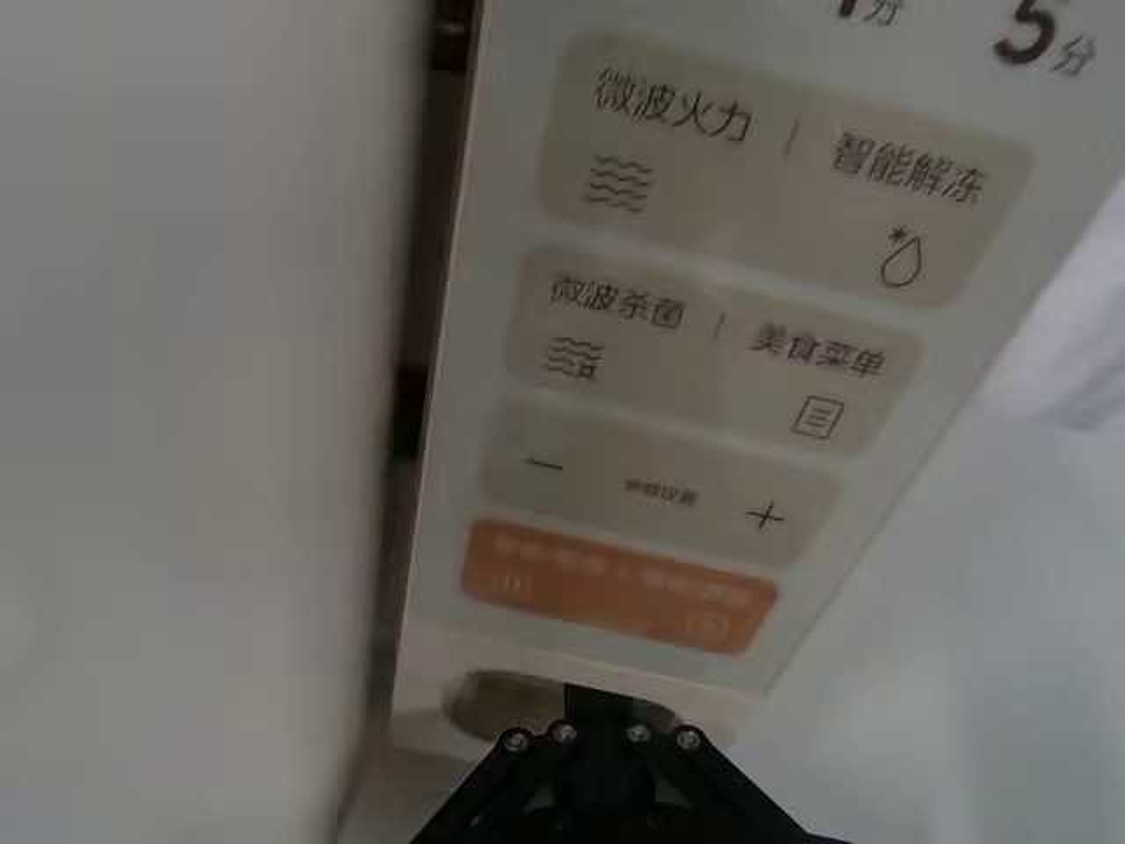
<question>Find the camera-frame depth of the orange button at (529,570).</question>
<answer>13.1 cm</answer>
